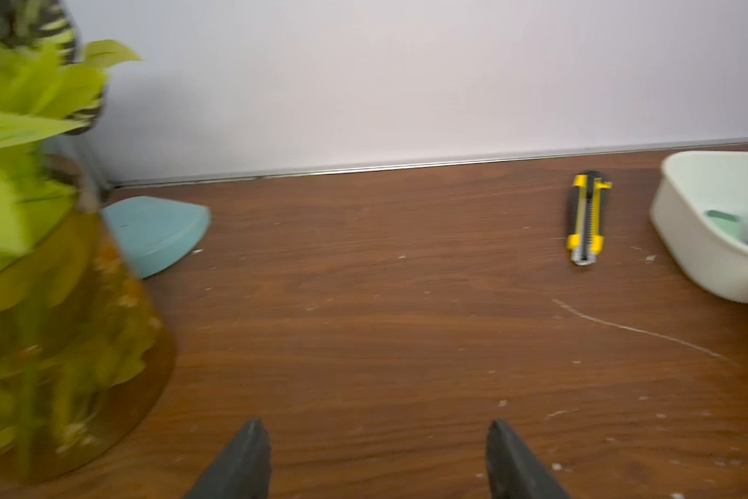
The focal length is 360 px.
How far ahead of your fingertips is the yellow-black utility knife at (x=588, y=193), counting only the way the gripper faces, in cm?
33.7
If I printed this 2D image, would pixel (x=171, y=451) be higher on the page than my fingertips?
no
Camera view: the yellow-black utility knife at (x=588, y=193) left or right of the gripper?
right
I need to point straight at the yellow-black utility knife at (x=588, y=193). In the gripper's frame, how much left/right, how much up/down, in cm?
right: 25.8, down: 8.0
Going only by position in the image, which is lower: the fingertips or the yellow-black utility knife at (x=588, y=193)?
the fingertips
